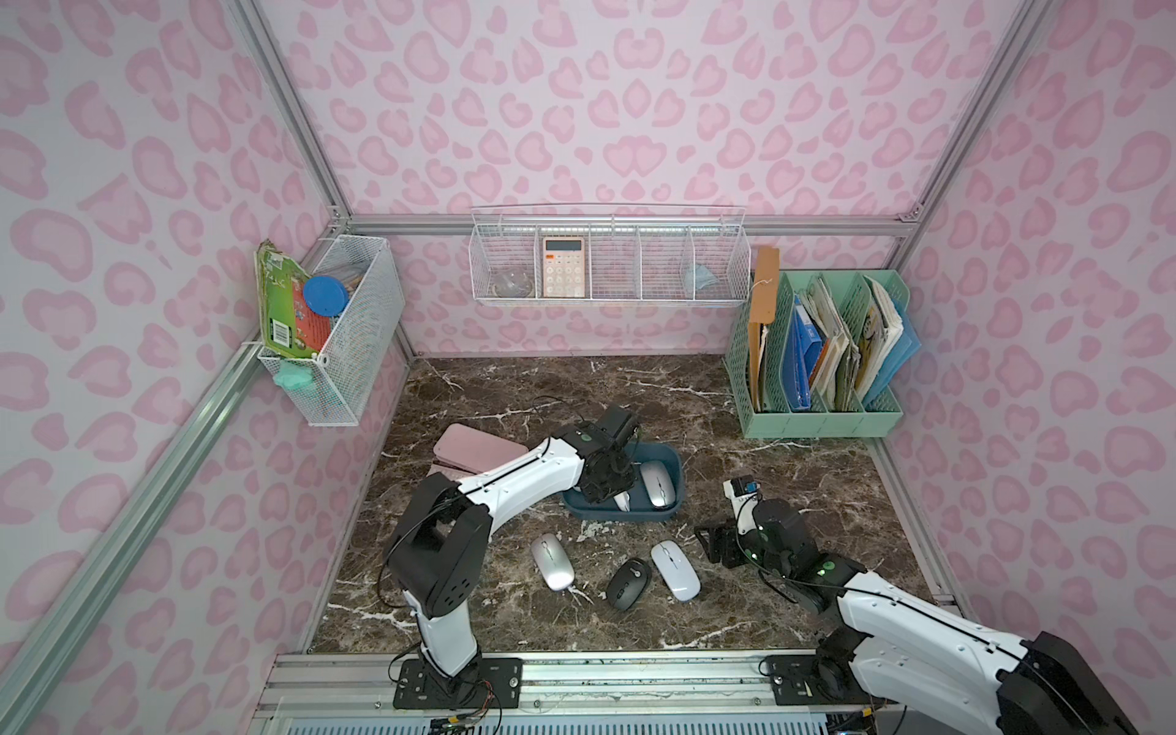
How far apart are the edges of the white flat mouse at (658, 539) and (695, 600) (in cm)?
12.3
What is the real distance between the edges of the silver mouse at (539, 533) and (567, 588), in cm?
11.6
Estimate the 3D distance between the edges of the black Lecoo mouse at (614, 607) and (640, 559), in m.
0.094
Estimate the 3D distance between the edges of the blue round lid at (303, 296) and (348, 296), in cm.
7.7
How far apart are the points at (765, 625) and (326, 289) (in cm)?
94.4
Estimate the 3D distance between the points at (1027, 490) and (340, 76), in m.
1.344
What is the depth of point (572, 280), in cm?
96.3
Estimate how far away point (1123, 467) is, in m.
0.620
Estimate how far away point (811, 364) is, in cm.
96.6
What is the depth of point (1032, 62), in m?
0.728
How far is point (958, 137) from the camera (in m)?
0.836
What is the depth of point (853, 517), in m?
0.933
